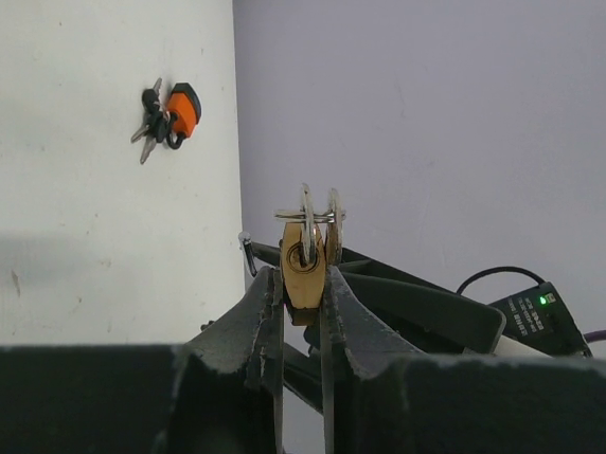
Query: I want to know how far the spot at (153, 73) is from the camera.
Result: around 40.6 cm
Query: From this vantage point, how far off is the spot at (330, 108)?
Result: around 73.8 cm
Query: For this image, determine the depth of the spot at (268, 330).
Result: around 8.7 cm
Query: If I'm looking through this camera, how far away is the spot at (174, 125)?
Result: around 43.5 cm
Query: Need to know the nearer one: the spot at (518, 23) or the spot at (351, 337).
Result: the spot at (351, 337)
